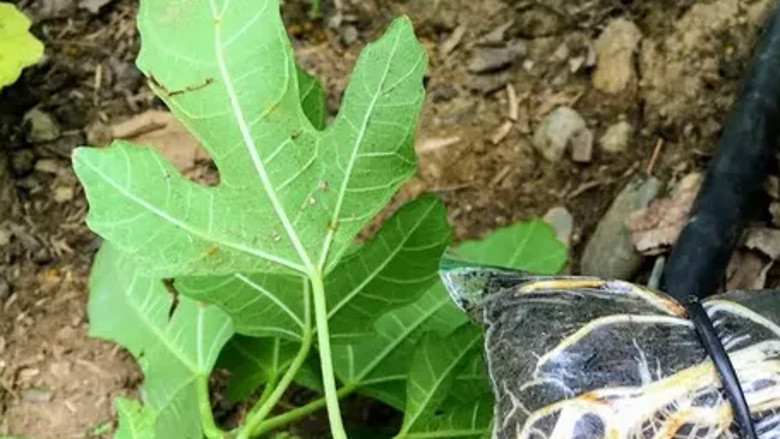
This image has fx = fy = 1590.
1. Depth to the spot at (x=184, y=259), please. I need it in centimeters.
33.7 cm
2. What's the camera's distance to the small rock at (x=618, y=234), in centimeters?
44.1 cm
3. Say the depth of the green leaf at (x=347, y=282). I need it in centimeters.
36.5 cm
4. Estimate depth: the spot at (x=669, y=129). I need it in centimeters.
45.6 cm
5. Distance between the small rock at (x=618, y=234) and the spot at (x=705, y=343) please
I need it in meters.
0.133 m
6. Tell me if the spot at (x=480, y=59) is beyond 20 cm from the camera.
Yes
